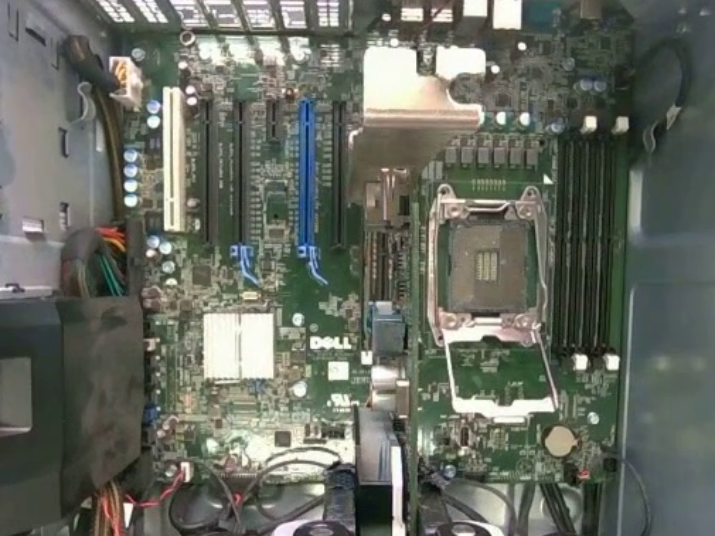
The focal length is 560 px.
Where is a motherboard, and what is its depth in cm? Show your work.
Location: (448, 299)
Endpoints: (146, 240), (622, 240)
Size in the image = 622 - 146 = 476 px
Actual size ≈ 30.2 cm
Depth = focal length · actual size / size in the image = 560 · 30.2 / 476 = 35.5 cm
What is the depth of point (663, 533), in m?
0.315
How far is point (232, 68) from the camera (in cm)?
34.6
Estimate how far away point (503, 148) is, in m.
0.351
